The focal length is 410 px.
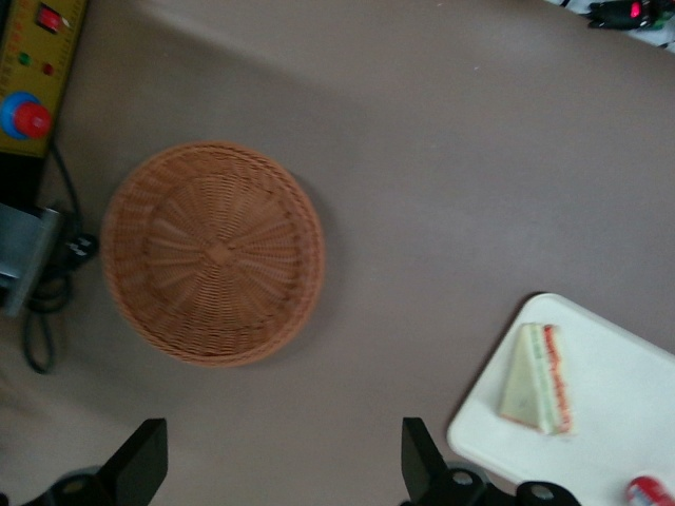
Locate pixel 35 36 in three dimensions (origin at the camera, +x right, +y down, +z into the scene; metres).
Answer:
(-0.360, -0.262, 0.482)

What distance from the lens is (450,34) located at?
53.2 centimetres

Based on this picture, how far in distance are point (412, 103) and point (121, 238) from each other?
1.413 feet

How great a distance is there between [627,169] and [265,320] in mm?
526

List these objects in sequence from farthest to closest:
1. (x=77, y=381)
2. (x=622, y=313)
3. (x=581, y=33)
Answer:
(x=77, y=381)
(x=622, y=313)
(x=581, y=33)

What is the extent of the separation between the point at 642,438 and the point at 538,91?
1.649 ft

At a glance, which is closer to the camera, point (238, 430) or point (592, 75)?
point (592, 75)

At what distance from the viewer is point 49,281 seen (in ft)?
1.92

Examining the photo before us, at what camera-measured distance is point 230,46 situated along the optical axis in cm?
55.0

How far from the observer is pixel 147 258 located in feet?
1.88

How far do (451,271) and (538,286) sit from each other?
120 mm

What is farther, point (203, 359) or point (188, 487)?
point (188, 487)

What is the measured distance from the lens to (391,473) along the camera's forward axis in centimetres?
60.5

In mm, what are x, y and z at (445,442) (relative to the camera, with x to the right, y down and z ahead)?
(153, 268, 594)

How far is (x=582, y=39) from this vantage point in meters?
0.52

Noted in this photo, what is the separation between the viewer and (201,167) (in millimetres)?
542

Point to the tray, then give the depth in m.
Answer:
(621, 423), 0.573 m

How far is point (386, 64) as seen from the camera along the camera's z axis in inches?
21.29
